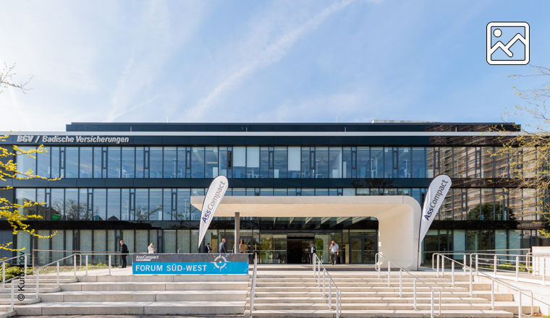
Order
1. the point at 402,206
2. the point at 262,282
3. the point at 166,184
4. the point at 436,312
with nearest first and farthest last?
the point at 436,312, the point at 262,282, the point at 402,206, the point at 166,184

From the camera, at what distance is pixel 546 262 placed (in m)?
13.2

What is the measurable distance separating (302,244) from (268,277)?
1306cm

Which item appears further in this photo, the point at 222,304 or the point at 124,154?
the point at 124,154

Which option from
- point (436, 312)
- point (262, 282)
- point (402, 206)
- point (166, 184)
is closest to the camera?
point (436, 312)

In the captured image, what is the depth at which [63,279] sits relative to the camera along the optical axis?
1360cm

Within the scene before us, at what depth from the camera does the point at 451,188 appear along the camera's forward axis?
25391mm

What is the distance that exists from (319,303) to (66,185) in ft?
69.5

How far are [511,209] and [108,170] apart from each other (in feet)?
91.9

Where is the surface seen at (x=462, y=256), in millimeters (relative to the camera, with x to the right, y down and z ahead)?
(12665, 6564, 24453)

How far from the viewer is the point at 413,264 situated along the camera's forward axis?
49.3 feet

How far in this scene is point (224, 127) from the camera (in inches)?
1168

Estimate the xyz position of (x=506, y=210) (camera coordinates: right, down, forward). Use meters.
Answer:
(15.91, 3.55, 24.88)

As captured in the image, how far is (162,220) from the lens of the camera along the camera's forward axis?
25.1 metres

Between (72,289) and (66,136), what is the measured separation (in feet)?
51.7

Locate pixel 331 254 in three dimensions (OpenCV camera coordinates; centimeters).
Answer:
(293, 491, 1870)

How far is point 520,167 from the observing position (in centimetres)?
2327

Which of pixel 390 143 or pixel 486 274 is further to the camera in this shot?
pixel 390 143

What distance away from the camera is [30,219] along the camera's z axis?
2489 cm

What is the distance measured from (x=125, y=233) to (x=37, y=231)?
609cm

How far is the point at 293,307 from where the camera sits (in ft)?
35.8

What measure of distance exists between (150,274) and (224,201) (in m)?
4.05
